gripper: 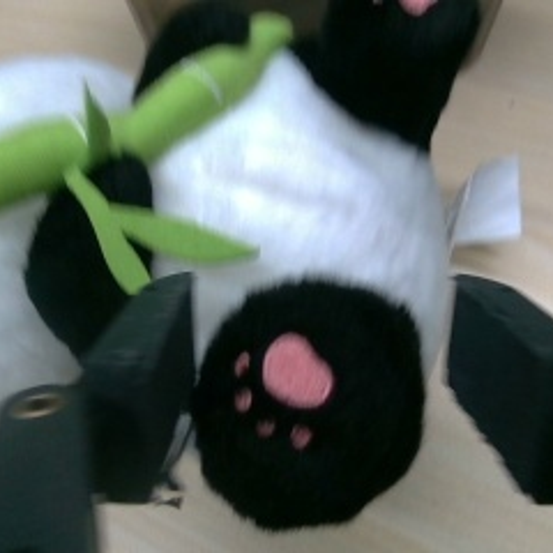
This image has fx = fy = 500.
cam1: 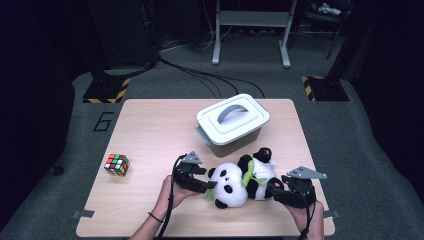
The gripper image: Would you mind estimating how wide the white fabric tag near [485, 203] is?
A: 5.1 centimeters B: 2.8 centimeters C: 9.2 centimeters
B
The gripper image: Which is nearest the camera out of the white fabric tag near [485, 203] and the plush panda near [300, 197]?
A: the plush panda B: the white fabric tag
A
